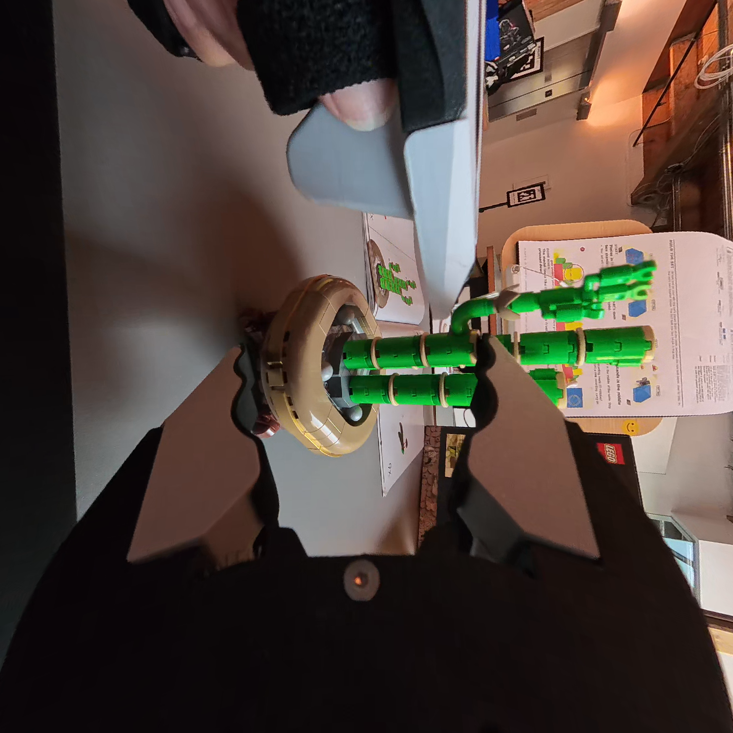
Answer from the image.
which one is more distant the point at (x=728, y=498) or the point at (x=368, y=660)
point at (x=728, y=498)

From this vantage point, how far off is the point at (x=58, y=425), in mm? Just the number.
91

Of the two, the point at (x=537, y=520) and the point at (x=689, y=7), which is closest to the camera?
point at (x=537, y=520)

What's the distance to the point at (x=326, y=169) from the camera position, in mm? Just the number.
98

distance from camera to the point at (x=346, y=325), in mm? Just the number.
176

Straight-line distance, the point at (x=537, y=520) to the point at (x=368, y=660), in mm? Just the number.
41

